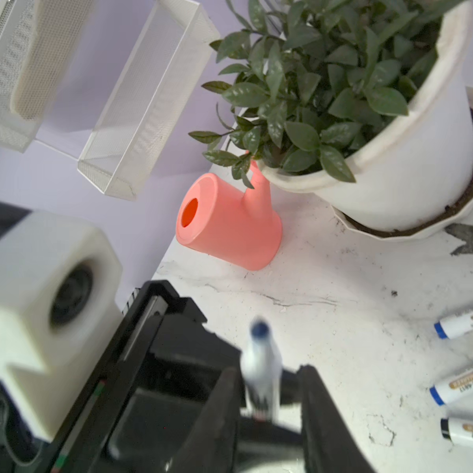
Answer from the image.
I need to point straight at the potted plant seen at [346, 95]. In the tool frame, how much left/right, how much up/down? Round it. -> 5cm to the right, 8cm up
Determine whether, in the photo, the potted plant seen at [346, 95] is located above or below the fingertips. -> above
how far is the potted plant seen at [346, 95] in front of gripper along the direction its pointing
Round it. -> 10cm
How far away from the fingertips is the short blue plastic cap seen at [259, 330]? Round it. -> 3cm
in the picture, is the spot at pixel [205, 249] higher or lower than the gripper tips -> higher
